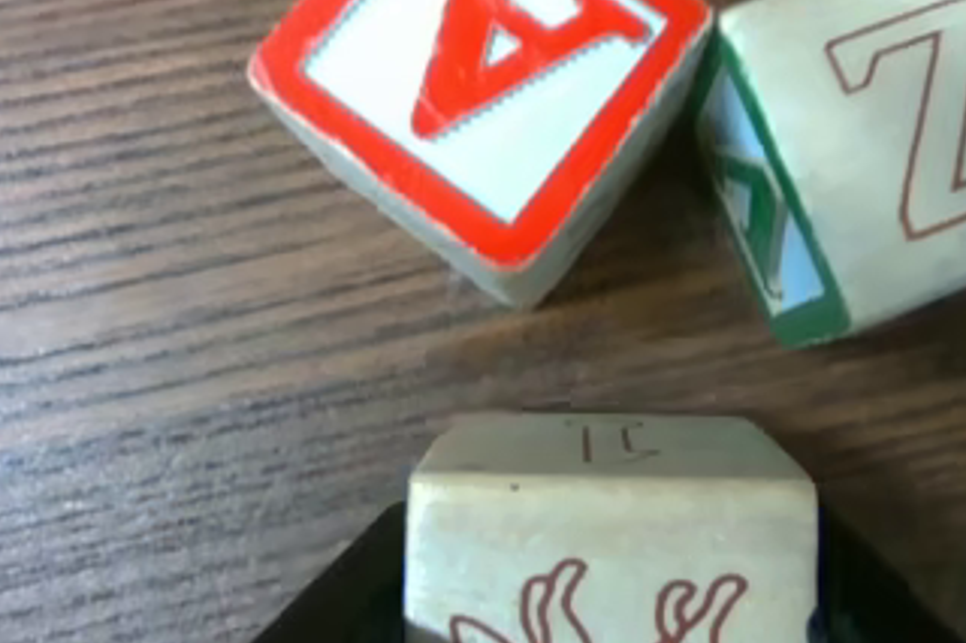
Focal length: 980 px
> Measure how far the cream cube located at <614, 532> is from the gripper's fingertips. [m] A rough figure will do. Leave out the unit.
0.02
